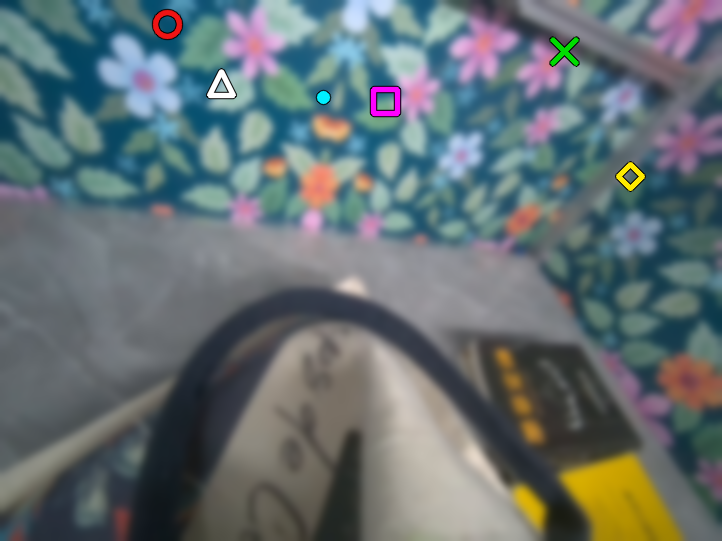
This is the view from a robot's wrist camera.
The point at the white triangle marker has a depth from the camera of forty-two centimetres.
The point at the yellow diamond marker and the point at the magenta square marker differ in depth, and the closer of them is the point at the magenta square marker.
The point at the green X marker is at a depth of forty-seven centimetres.
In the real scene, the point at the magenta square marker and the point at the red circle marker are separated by twenty-nine centimetres, point to point.
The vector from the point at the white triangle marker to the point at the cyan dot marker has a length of fourteen centimetres.
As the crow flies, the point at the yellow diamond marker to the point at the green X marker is thirty-two centimetres.
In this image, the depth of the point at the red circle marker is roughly thirty-seven centimetres.
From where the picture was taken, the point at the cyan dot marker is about forty-six centimetres away.
